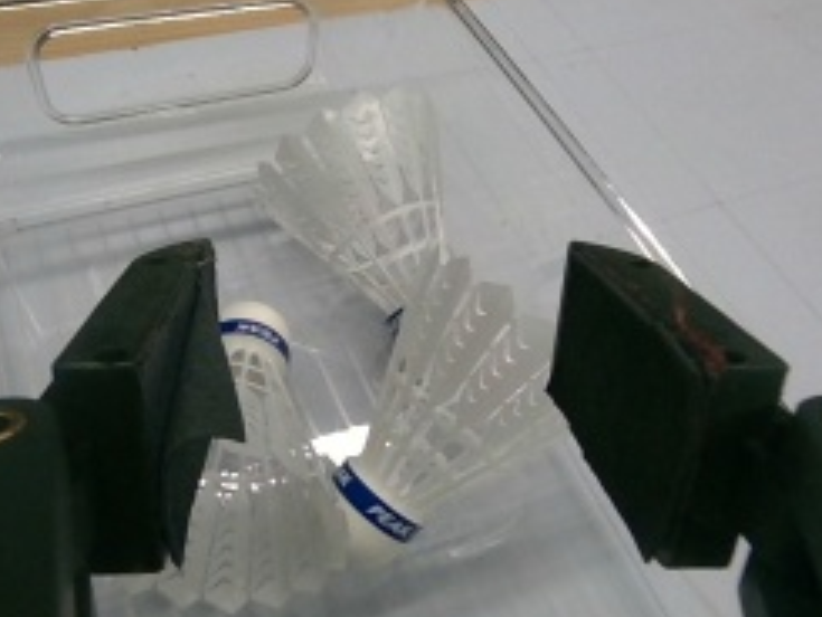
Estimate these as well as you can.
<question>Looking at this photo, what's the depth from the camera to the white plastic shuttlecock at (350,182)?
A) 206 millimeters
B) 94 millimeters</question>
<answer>A</answer>
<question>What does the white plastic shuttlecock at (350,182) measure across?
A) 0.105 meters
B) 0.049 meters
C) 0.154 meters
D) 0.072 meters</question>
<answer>B</answer>
